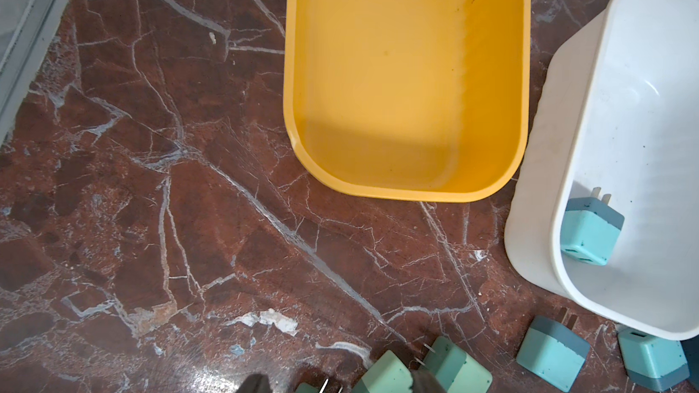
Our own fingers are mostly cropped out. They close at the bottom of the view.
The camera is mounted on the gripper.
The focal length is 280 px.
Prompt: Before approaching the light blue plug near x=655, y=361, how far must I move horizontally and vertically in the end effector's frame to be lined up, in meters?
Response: right by 0.286 meters, down by 0.130 meters

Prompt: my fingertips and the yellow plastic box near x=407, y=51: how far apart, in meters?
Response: 0.250 meters

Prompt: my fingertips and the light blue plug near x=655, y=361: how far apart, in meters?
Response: 0.335 meters

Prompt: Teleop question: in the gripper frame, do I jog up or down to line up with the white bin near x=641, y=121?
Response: up

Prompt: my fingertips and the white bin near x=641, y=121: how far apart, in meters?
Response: 0.393 meters

